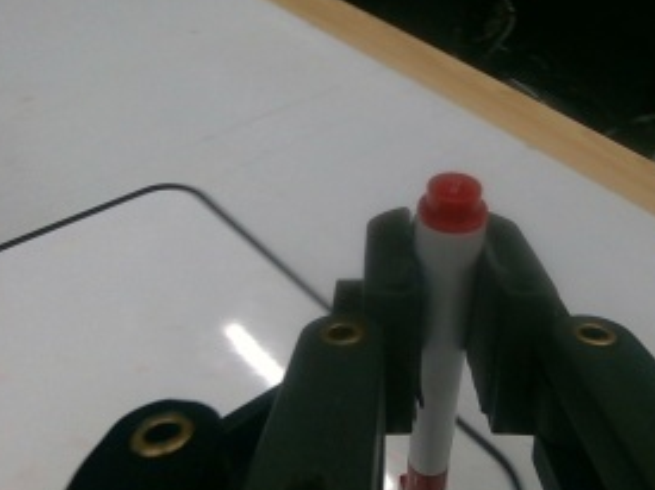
Operator: Tell me if the red-capped white marker at <446, 312> is nearer to the camera than 5 inches. Reply YES or NO.
Robot: YES.
Operator: What distance is there between the red-capped white marker at <446, 312> and the surface at <258, 343> in inches? Answer in a sentence.
Robot: The Euclidean distance from the red-capped white marker at <446, 312> to the surface at <258, 343> measures 4.5 inches.
Operator: Depth of the surface at <549, 453> from the viewer in inches? Answer in a sentence.
Robot: As far as I can tell, the surface at <549, 453> is 2.7 inches from the camera.
Operator: Find the distance between the surface at <258, 343> and the camera. (in inches) Answer in a sentence.
Robot: Relative to the camera, the surface at <258, 343> sits at a depth of 7.7 inches.
Operator: Depth order question: does the surface at <203, 5> come after the surface at <39, 239> going away from the camera? Reply YES or NO.
Robot: YES.
Operator: Guess how far the surface at <579, 46> is from the lens. (in inches) Answer in a sentence.
Robot: In camera coordinates, the surface at <579, 46> has a depth of 60.0 inches.
